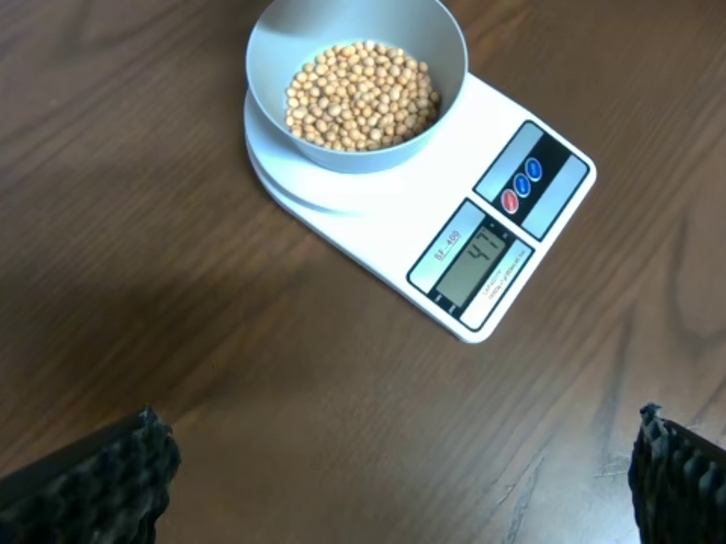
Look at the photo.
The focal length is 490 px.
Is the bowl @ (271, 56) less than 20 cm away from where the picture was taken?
no

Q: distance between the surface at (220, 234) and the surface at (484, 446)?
The distance from the surface at (220, 234) to the surface at (484, 446) is 21.4 cm.

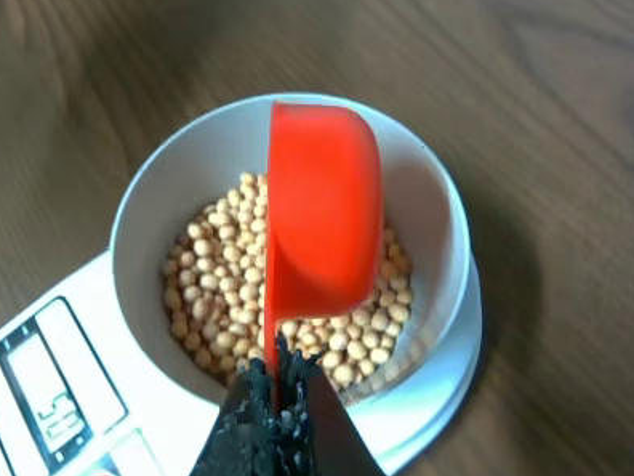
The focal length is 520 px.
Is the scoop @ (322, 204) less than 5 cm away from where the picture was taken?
no

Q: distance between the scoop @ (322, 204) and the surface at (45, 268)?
The distance from the scoop @ (322, 204) to the surface at (45, 268) is 20.2 cm.

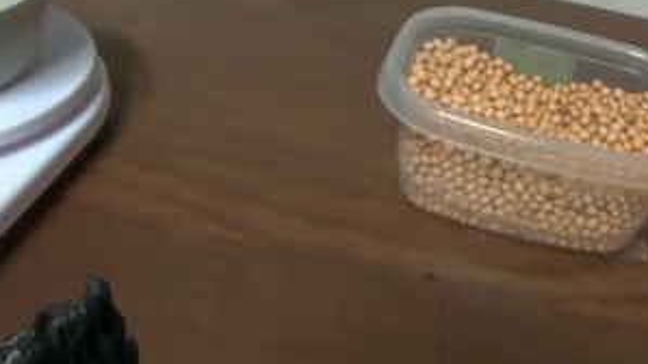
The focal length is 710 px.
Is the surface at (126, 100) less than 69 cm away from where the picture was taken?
yes

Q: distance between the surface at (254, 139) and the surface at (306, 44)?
The distance from the surface at (254, 139) to the surface at (306, 44) is 11.1 cm.

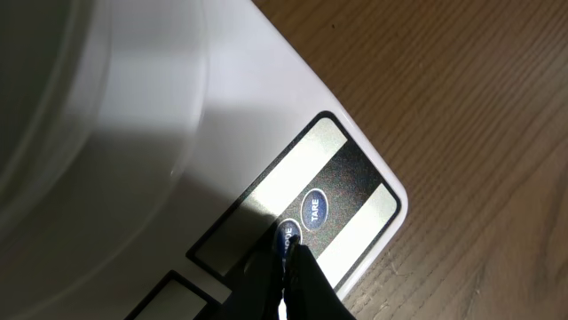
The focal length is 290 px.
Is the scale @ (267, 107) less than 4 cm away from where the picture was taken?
no

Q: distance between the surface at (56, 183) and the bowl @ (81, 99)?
The distance from the surface at (56, 183) to the bowl @ (81, 99) is 2.2 cm.

